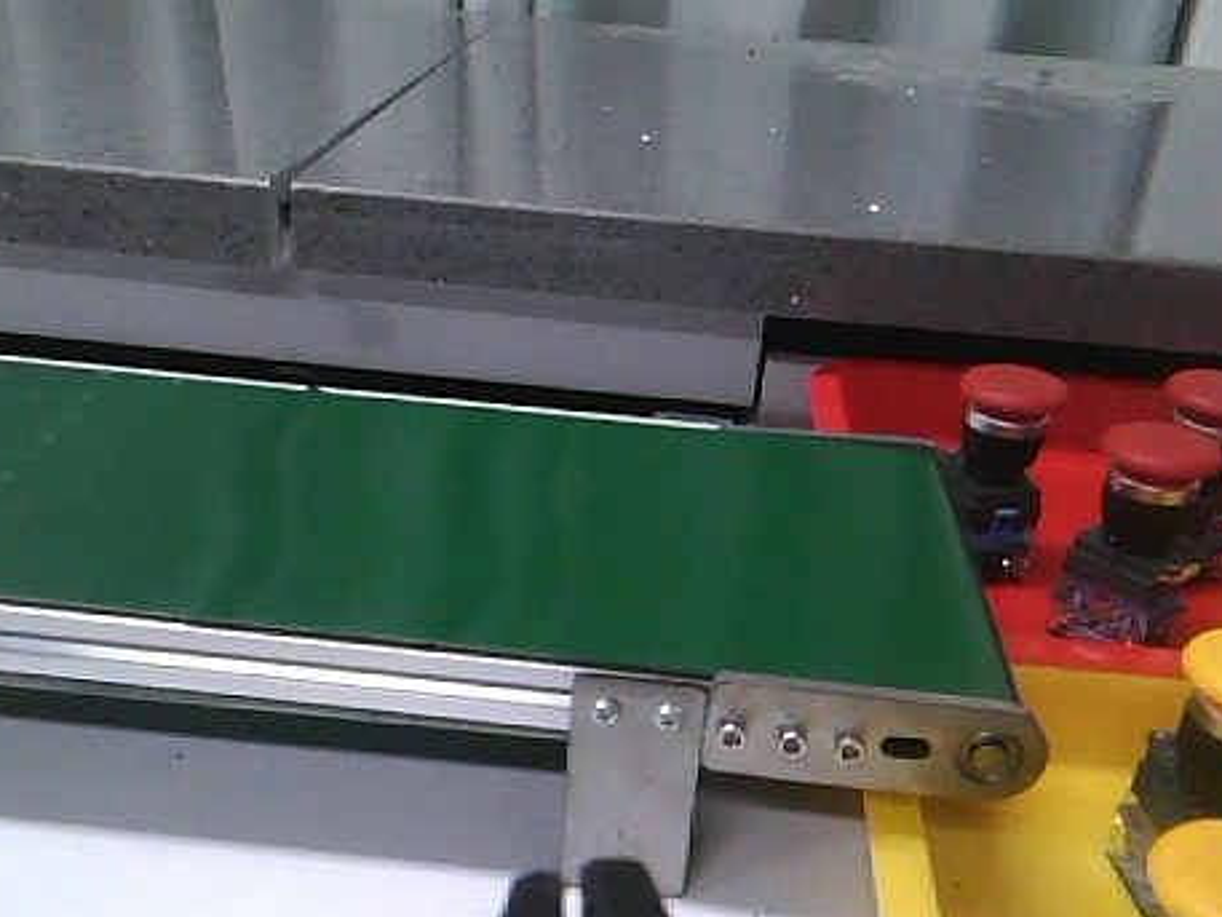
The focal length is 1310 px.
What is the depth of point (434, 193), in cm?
59.1
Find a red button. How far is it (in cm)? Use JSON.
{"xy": [1017, 394], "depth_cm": 46.8}
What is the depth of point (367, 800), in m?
0.381
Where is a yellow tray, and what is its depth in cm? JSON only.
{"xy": [1006, 902], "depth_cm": 35.6}
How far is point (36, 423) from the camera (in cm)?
42.2
